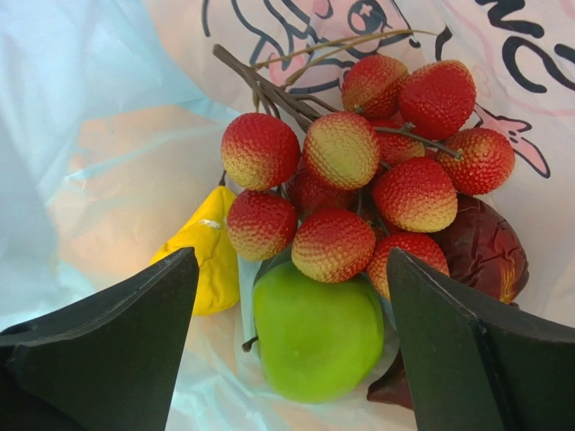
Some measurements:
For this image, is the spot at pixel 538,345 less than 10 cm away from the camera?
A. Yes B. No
A
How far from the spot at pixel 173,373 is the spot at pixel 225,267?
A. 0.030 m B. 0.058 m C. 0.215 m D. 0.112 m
D
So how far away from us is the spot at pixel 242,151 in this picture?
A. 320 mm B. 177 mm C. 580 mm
B
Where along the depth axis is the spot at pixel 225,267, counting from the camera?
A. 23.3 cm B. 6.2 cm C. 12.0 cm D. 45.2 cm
A
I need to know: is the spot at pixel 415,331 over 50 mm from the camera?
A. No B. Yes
B
